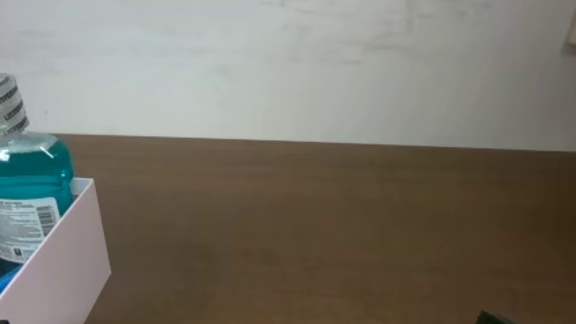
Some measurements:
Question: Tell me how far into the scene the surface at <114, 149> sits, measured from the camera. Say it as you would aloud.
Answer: fifty-eight centimetres

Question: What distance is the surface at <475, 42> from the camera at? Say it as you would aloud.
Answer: fifty-seven centimetres

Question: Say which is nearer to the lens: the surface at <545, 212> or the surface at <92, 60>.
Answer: the surface at <545, 212>

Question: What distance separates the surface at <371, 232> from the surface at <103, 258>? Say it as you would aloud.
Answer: twenty-five centimetres

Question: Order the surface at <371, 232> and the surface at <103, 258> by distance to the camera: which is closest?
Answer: the surface at <103, 258>

